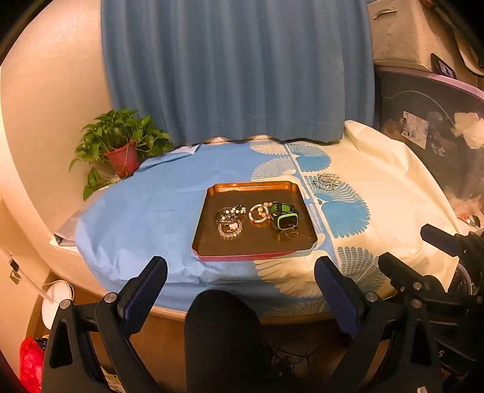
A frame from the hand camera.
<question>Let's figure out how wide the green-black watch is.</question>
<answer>The green-black watch has a width of 5.9cm.</answer>
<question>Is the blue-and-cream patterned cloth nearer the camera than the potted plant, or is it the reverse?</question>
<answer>Of the potted plant and the blue-and-cream patterned cloth, the one nearer the lens is the blue-and-cream patterned cloth.</answer>
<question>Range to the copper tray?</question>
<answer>The range from the camera to the copper tray is 37.7cm.</answer>
